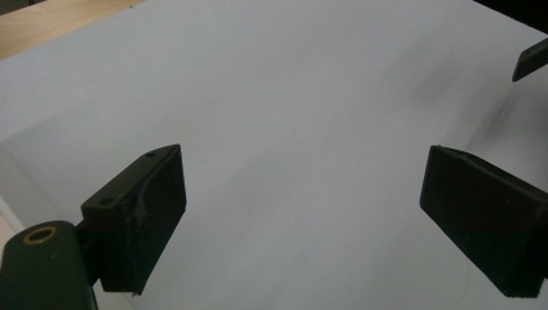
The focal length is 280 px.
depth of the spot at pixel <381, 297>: 7.7 in
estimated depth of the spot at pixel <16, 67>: 10.3 in
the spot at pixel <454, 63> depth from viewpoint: 13.4 in
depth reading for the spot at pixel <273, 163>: 9.5 in
